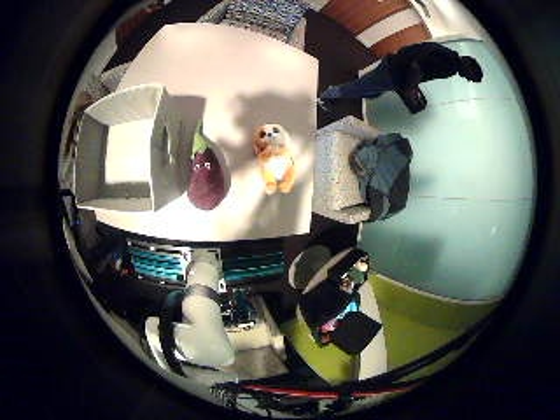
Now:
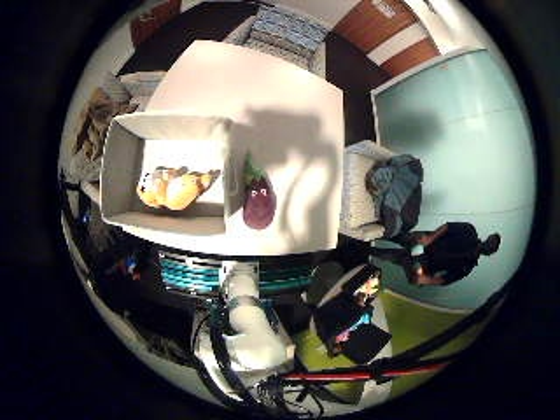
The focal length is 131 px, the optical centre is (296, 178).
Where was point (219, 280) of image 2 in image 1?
[182, 268]
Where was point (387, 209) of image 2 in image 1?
[373, 190]
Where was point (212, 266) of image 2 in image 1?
[175, 254]
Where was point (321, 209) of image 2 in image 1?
hidden
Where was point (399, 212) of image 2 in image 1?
[386, 194]
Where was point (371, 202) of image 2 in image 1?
[356, 182]
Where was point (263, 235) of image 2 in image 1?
[214, 216]
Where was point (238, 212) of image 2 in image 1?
[188, 192]
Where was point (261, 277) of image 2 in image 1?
[225, 264]
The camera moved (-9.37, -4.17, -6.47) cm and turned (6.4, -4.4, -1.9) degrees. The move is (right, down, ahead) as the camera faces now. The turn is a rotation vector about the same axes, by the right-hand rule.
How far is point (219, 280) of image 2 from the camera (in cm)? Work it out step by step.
Same point in image 1: (182, 268)
Lens distortion: too large to triangulate
Depth by eye: about 33.1 cm
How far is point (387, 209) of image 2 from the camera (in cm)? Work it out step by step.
Same point in image 1: (373, 190)
Lens distortion: too large to triangulate
Depth by eye: about 104.8 cm
